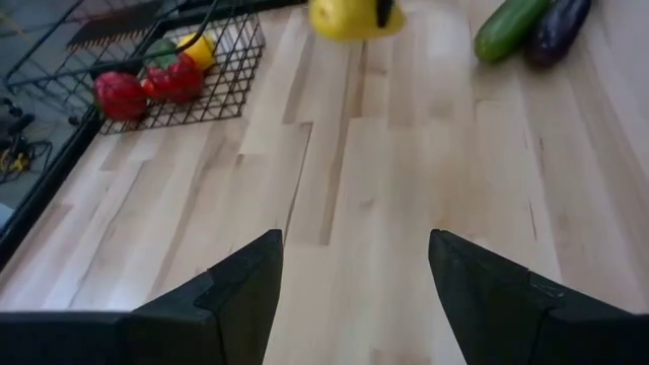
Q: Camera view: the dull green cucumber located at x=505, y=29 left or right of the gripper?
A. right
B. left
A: A
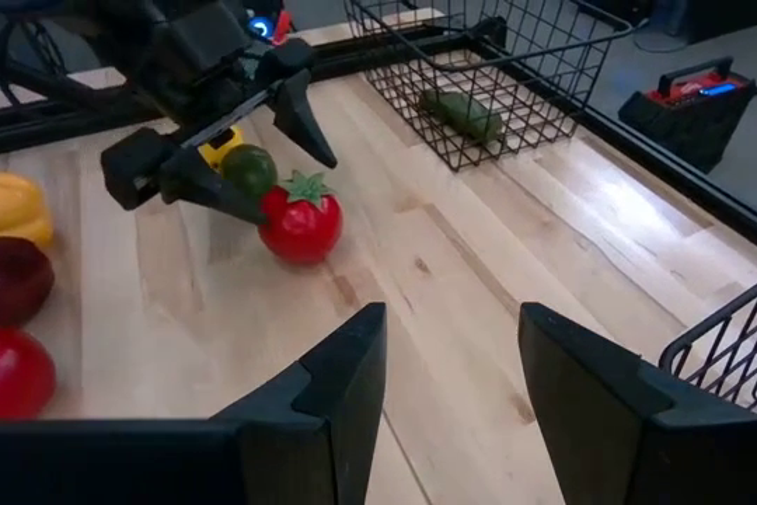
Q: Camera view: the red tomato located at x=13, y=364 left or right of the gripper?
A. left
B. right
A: A
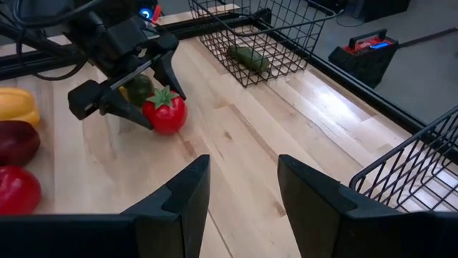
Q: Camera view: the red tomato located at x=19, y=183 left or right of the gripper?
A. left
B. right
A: A
